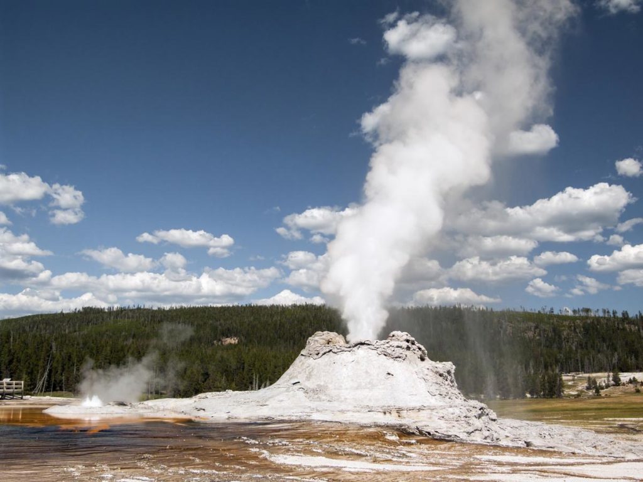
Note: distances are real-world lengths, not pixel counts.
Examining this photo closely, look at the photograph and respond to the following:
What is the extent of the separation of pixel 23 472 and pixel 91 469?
1.99 m

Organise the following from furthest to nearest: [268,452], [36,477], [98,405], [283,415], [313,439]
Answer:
[98,405] > [283,415] > [313,439] > [268,452] > [36,477]

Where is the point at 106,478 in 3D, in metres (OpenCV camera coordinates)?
(-6.45, 7.13, 15.75)

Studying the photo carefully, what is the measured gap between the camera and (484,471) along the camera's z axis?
727 inches

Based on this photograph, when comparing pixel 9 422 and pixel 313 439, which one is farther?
pixel 9 422

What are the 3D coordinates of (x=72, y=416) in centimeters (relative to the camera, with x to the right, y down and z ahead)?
(-1806, 1273, 3809)

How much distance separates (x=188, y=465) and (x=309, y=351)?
24.1 meters

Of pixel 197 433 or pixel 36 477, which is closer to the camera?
pixel 36 477

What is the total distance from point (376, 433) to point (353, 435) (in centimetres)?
127

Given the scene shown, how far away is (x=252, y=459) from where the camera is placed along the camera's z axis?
20.0 m

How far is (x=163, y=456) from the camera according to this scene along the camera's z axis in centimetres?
2028

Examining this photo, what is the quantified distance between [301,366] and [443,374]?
11.0 m

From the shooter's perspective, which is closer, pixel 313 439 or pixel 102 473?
pixel 102 473

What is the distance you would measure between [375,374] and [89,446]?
19.8m

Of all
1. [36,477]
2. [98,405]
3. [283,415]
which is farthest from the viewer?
[98,405]

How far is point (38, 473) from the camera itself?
16.5m

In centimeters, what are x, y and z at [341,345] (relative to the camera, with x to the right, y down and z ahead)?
(159, 816, 4097)

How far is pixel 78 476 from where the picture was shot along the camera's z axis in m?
16.0

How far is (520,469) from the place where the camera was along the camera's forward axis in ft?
62.0

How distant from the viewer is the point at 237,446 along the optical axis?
915 inches

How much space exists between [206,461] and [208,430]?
10.5 m

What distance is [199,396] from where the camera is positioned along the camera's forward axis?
46.3 meters

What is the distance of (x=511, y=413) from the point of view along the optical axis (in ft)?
196
